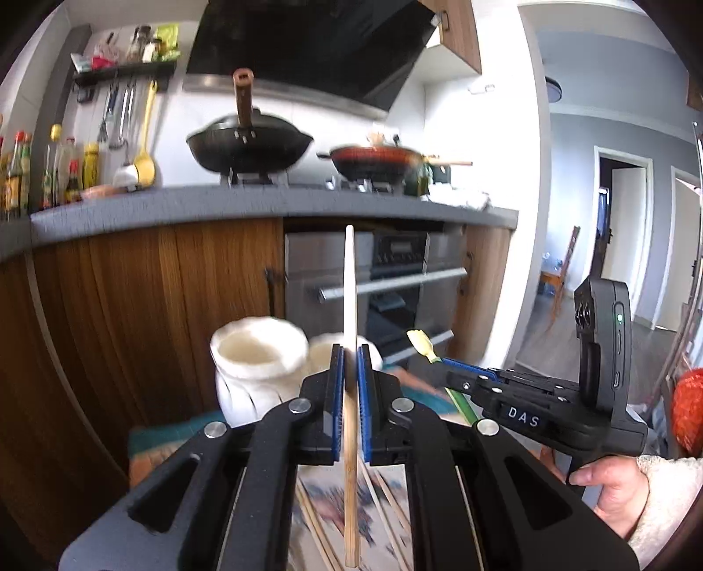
1. how far is it the grey worktop at pixel (176, 207) to pixel (545, 356)
I need it in cm. Digits only.
196.8
2. Depth to pixel (514, 227), please. I need it in cm. Digits only.
100.2
3. Depth order question: does pixel (221, 286) come after pixel (395, 304) going away from the camera? True or false?
false
4. Locate a red pan and estimate the distance from the camera (cm).
(378, 158), 76.8 cm
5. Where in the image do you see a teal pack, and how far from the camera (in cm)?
not in view
6. Find a white two-cup ceramic holder. Give the pixel, then the depth in cm.
(259, 374), 18.8 cm
